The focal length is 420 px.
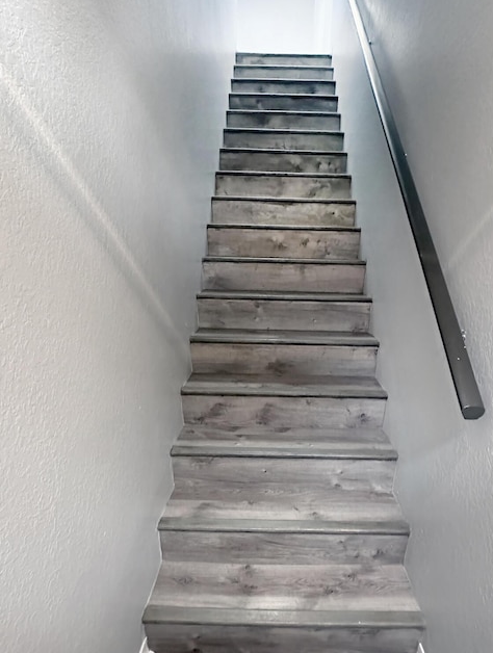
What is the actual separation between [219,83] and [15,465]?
2.77 m

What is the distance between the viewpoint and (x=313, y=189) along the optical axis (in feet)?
8.38

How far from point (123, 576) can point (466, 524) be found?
0.83 m

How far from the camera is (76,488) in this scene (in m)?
0.74

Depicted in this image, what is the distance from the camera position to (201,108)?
6.85 ft

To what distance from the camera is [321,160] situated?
8.90ft

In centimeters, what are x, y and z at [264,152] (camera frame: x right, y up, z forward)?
(11, 109, 274)

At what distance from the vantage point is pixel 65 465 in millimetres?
705

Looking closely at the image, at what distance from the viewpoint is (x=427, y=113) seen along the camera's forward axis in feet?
4.29

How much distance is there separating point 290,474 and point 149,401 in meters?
0.59

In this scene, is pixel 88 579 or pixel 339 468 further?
pixel 339 468

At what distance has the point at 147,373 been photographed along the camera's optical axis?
1.17 m

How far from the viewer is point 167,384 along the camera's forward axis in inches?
55.3

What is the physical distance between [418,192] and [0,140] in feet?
3.83

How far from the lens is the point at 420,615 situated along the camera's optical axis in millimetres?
1138

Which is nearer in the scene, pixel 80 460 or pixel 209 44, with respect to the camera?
pixel 80 460

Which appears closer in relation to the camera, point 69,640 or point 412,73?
point 69,640

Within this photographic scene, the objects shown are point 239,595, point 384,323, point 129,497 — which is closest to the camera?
point 129,497

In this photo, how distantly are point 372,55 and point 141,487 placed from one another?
197cm

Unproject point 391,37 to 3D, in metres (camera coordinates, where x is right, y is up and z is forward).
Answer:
(0.56, 1.11, 1.72)

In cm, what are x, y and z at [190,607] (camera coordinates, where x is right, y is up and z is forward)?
(-16, -84, 116)

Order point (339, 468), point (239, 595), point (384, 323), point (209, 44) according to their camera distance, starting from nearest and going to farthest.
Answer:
point (239, 595) < point (339, 468) < point (384, 323) < point (209, 44)

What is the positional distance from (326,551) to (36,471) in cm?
102
